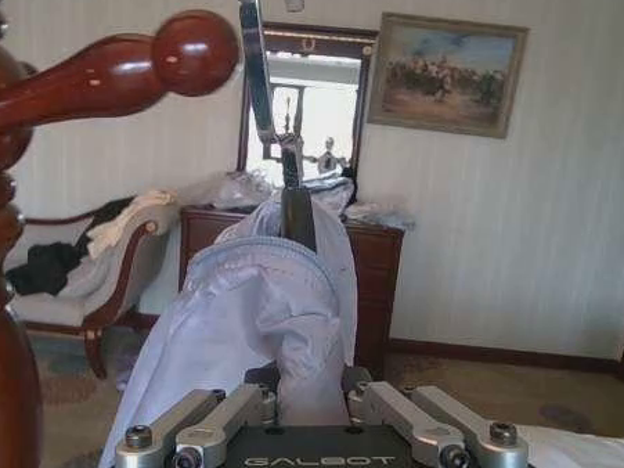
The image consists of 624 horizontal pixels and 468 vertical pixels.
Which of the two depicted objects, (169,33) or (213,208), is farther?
(213,208)

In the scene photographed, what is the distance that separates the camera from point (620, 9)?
3.180 m

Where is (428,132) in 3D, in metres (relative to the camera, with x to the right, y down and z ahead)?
(0.680, -0.598, 3.290)

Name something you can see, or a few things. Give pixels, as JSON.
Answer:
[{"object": "black clothes hanger", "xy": [298, 212]}]

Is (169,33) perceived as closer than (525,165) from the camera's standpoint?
Yes

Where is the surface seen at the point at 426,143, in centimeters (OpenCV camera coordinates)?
(67.5, -53.5, 330.3)

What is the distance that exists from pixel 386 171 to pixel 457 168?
41.9 centimetres

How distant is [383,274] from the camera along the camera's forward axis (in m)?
2.947

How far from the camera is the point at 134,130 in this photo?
10.667 feet

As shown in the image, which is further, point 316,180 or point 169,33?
point 316,180

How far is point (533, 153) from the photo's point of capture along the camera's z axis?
10.922ft

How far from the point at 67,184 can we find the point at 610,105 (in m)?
3.274

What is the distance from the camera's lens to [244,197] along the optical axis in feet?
9.519

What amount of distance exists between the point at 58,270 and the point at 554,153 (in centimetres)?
291.8

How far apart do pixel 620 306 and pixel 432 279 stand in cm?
119.0

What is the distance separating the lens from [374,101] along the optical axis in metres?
3.233

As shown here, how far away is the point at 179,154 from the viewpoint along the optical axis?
10.775ft

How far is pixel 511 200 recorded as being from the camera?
3.381 m
